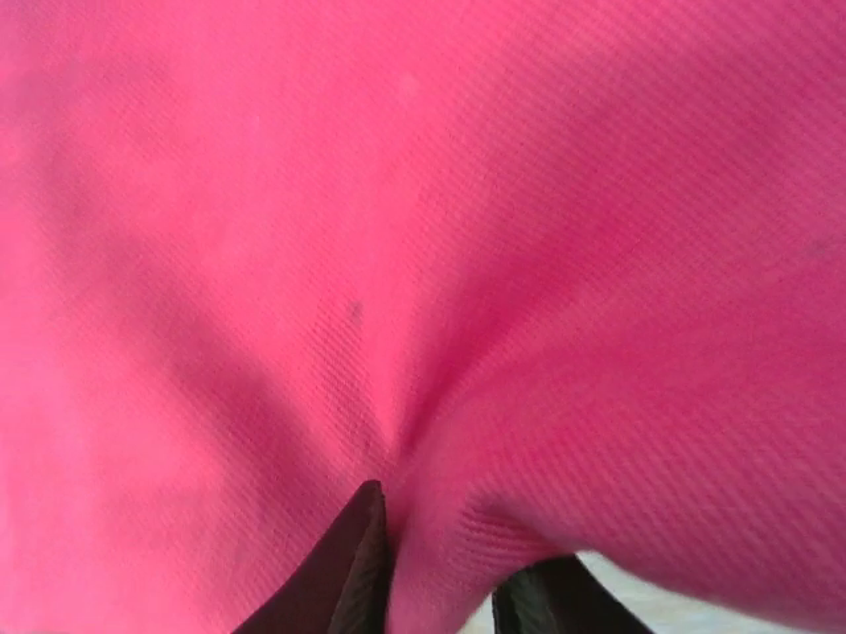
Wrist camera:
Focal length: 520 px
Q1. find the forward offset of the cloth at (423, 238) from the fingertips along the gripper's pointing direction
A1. 2.4 centimetres

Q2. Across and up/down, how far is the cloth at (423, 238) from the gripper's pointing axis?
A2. left: 0.3 centimetres, up: 4.4 centimetres

